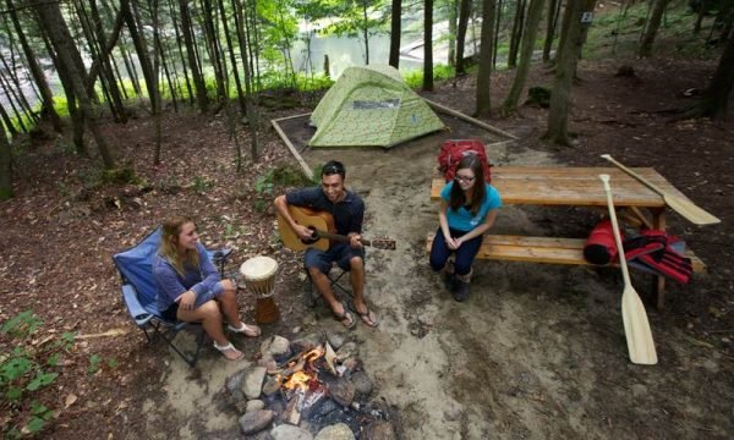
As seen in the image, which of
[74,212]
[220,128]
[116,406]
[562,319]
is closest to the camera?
[116,406]

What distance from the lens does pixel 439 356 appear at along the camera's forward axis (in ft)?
10.1

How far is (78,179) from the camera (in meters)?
6.21

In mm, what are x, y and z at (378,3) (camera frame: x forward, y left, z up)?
(15742, -497, 9280)

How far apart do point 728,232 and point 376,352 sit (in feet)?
13.3

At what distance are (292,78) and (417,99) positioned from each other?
9.01 m

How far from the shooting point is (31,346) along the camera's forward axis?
323 centimetres

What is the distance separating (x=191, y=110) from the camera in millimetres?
11156

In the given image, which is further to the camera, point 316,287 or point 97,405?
point 316,287

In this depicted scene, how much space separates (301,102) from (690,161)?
31.1ft

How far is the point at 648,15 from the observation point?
55.0ft

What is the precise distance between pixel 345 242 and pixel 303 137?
5541mm

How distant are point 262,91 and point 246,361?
1136 cm

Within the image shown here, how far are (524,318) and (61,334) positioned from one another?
423 cm

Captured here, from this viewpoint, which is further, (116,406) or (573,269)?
(573,269)

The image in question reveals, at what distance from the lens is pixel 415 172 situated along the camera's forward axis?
6285mm

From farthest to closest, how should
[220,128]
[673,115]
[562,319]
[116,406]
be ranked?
1. [220,128]
2. [673,115]
3. [562,319]
4. [116,406]

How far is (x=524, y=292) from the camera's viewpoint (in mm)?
3680

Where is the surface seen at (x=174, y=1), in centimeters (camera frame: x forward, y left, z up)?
(1088, 569, 645)

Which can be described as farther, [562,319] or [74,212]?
[74,212]

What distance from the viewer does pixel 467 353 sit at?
3074 mm

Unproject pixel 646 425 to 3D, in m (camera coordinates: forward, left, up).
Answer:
(2.51, -1.91, -1.41)

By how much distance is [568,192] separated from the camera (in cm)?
360
